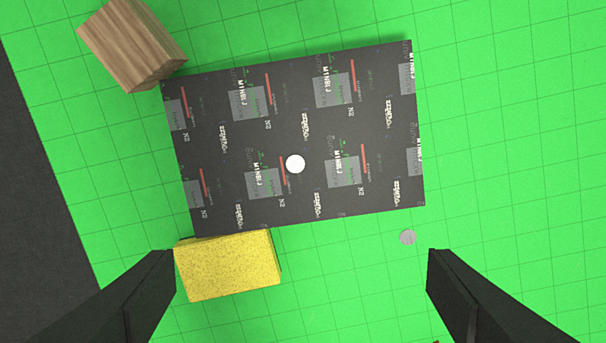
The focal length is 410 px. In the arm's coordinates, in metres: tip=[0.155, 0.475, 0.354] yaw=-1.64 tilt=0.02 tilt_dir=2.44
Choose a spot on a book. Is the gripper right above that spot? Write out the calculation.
Book: pixel (306, 118)
Going straight down, the gripper lands at: (303, 133)
Gap right in the picture ≈ 0.003 m
Gap up in the picture ≈ 0.014 m
Picture right, in the arm's axes = (cos(yaw), sin(yaw)) = (cos(-1.64), sin(-1.64)) = (-0.069, -0.998)
Picture up, in the arm's axes = (-sin(yaw), cos(yaw)) = (0.998, -0.069)
Move = gap right × picture right + gap up × picture up = 0.003 × (-0.069, -0.998) + 0.014 × (0.998, -0.069) = (0.014, -0.004) m
Goal = tip + move = (0.155, 0.475) + (0.014, -0.004) = (0.169, 0.471) m
Distance to move = √(0.014² + (-0.004)²) = 0.015 m
Lined up (within 0.02 m)? 0.015 < 0.02, so yes
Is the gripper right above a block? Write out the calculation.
Block: pixel (131, 44)
Going straight down, the gripper lands at: (303, 133)
Gap right in the picture ≈ -0.148 m
Gap up in the picture ≈ 0.082 m
Picture right, in the arm's axes = (cos(yaw), sin(yaw)) = (cos(-1.64), sin(-1.64)) = (-0.069, -0.998)
Picture up, in the arm's axes = (-sin(yaw), cos(yaw)) = (0.998, -0.069)
Move = gap right × picture right + gap up × picture up = -0.148 × (-0.069, -0.998) + 0.082 × (0.998, -0.069) = (0.092, 0.142) m
Goal = tip + move = (0.155, 0.475) + (0.092, 0.142) = (0.247, 0.617) m
Distance to move = √(0.092² + 0.142²) = 0.169 m
Lined up (within 0.02 m)? 0.169 ≥ 0.02, so no
